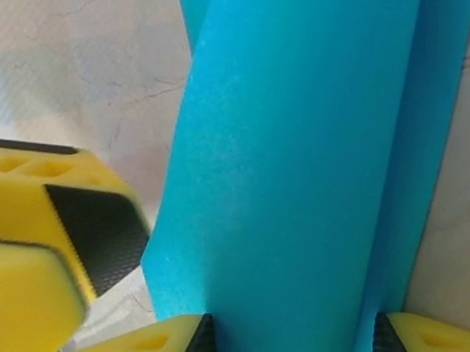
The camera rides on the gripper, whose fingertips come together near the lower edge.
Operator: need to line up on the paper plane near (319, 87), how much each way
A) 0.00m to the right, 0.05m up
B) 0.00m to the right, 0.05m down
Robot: A)
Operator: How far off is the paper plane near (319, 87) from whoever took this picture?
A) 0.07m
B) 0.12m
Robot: A)
